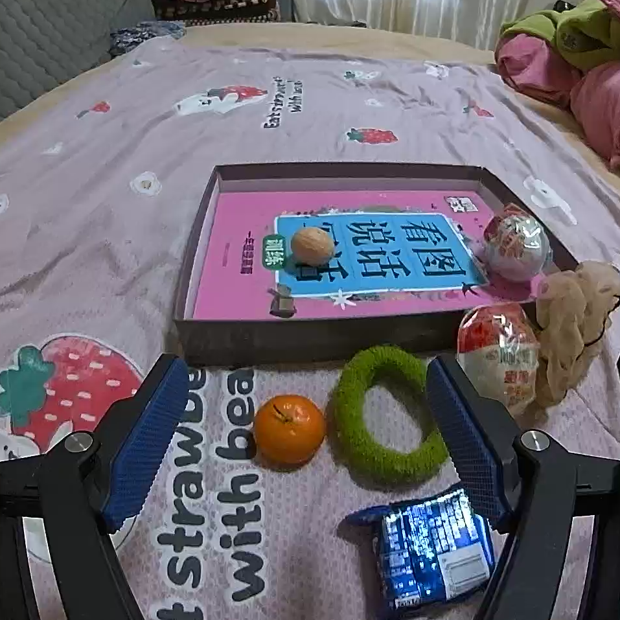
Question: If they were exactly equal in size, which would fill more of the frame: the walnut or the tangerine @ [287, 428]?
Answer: the tangerine

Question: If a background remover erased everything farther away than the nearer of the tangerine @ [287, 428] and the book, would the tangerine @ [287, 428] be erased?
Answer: no

